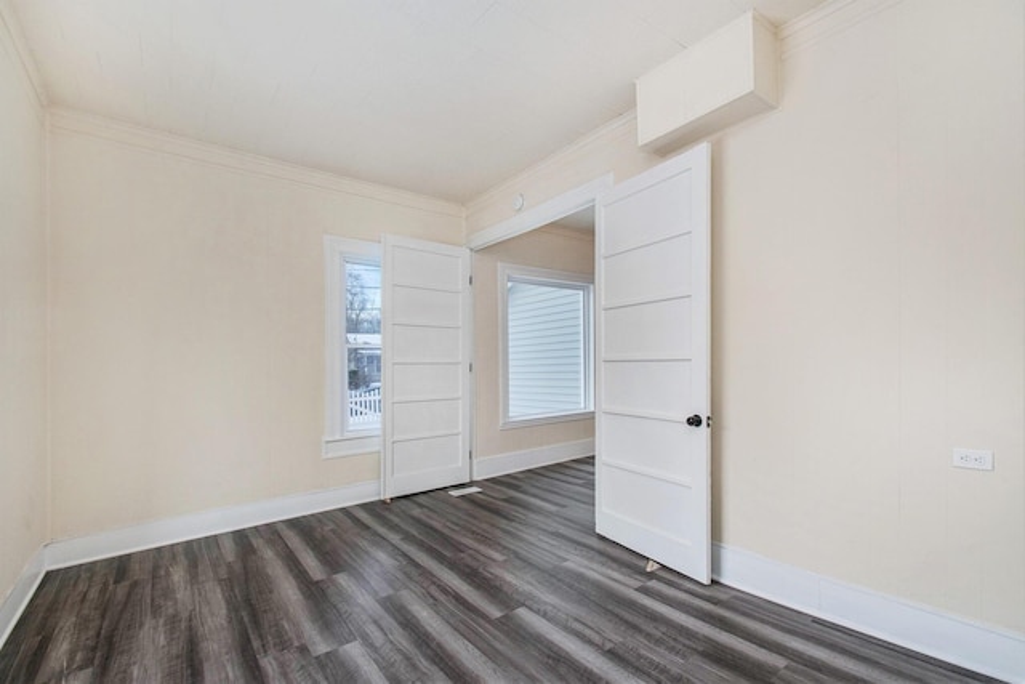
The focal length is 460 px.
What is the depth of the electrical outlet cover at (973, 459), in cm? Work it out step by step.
Edges: (952, 458), (993, 461)
True size ≈ 16.6 cm
Apparent size = √((993 - 952)² + (461 - 458)²) = 41 px
Depth = focal length · true size / apparent size = 460 · 16.6 / 41 = 186.2 cm
